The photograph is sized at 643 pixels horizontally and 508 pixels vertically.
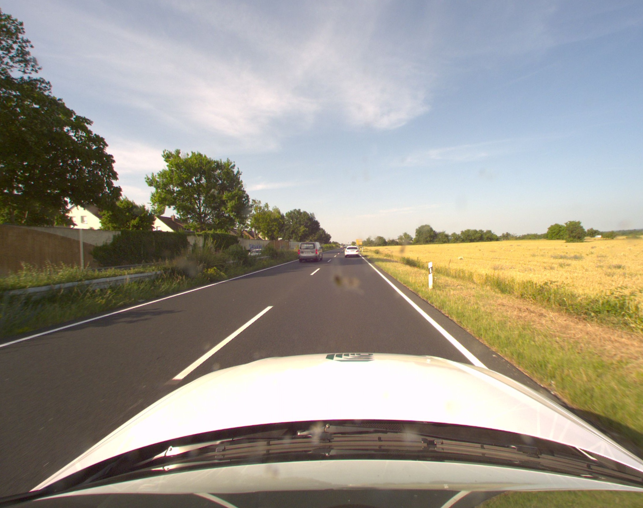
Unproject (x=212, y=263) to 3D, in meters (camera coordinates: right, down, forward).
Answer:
(-5.24, 0.43, 14.56)

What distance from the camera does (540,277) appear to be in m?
12.0

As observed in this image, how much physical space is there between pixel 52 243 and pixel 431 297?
24213 mm

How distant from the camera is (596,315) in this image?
7.24 meters

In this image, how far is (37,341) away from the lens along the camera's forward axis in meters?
5.24

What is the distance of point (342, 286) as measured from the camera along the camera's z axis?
1039 centimetres

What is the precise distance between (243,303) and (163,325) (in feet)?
7.55

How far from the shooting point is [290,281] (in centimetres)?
1250

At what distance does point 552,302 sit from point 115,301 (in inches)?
528

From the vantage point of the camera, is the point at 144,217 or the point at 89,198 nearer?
the point at 89,198

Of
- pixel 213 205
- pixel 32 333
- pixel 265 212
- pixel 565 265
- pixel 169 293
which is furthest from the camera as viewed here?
pixel 265 212

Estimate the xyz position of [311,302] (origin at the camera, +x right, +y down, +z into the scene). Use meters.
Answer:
(-0.23, 1.27, 7.82)

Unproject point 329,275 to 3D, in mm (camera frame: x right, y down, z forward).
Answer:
(466, 1033, 14520)

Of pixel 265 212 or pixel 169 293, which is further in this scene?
pixel 265 212

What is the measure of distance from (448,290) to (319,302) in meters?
4.47

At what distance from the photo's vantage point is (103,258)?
24.3 m

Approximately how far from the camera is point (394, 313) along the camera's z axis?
6293 mm

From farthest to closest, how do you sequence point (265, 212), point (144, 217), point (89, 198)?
point (265, 212)
point (144, 217)
point (89, 198)

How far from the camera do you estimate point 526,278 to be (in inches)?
443

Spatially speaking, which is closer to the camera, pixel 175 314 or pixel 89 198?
pixel 175 314

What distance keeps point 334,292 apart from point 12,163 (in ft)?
76.4

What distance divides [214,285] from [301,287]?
3.81 m

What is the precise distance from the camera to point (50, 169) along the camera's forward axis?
2408 centimetres
